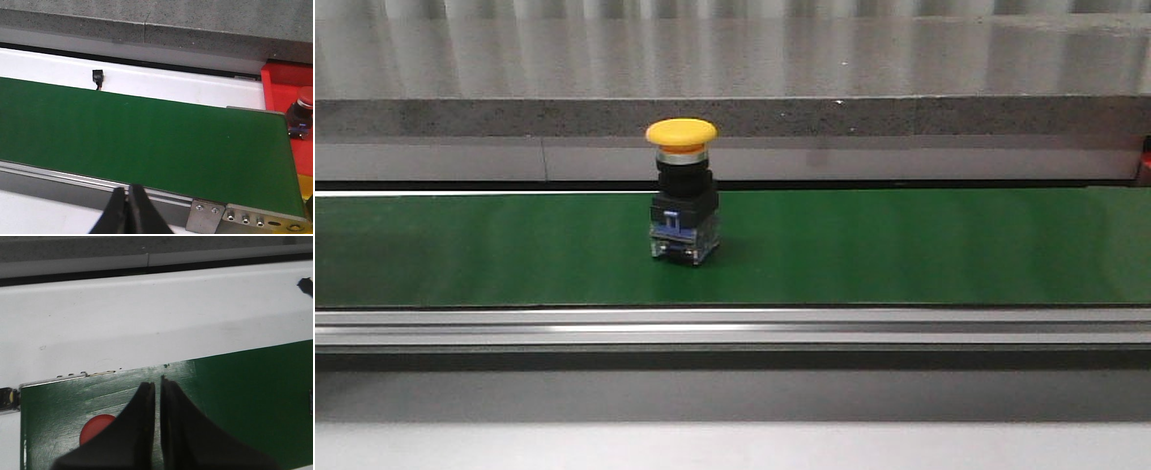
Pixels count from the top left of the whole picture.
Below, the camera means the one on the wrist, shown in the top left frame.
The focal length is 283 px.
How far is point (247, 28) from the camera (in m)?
0.484
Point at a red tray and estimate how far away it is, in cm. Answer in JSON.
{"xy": [282, 76], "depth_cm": 51.5}
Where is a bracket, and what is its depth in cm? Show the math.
Pixel: (203, 216)
Edges: (189, 213), (219, 221)
Size in the image = √((219 − 189)² + (221 − 213)²) = 31 px
Real size ≈ 3.2 cm
Depth = focal length × real size ÷ size in the image = 283 × 3.2 ÷ 31 = 29.2 cm
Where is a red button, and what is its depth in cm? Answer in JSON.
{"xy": [300, 111], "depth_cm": 40.3}
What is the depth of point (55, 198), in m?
0.369
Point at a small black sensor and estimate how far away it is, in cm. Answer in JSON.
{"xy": [98, 76], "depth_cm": 53.5}
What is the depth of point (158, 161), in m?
0.327
